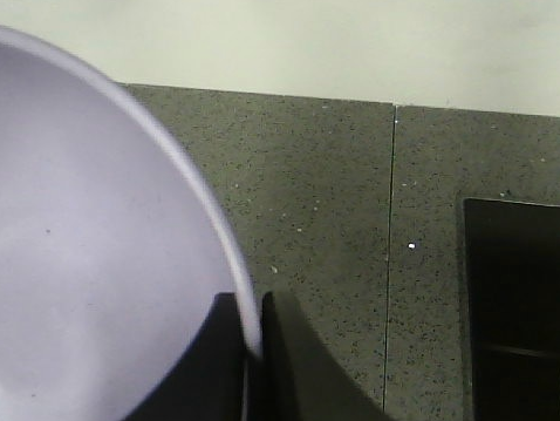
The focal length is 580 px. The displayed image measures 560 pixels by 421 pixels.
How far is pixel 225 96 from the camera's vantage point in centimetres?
57.2

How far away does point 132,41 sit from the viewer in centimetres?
54.1

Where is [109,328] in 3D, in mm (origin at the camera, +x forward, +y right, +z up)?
(156, -46, -32)

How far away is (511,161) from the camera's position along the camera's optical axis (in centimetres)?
51.7

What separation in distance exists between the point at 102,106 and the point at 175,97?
460mm

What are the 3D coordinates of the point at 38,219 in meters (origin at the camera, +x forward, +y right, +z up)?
(0.153, -0.064, -0.003)

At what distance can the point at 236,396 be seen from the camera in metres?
0.082

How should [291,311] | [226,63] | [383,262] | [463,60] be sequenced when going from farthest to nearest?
[226,63] > [463,60] > [383,262] > [291,311]

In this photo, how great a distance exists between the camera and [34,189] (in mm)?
149

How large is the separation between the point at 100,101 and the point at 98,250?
44mm

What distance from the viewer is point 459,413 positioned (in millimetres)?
408

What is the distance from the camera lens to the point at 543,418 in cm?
40.0

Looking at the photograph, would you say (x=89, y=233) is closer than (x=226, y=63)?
Yes

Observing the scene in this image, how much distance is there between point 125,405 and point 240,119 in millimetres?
426

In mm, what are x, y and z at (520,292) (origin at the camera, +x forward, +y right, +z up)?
(447, 180, -61)

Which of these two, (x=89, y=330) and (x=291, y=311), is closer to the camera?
(x=291, y=311)

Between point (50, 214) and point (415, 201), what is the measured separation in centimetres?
39.1

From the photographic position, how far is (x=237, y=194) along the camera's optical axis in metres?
0.510

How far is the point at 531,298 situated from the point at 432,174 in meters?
0.130

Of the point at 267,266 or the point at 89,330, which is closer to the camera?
the point at 89,330

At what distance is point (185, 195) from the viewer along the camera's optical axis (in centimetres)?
13.1

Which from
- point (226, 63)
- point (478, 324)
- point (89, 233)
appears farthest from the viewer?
point (226, 63)

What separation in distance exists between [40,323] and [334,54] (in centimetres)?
41.5
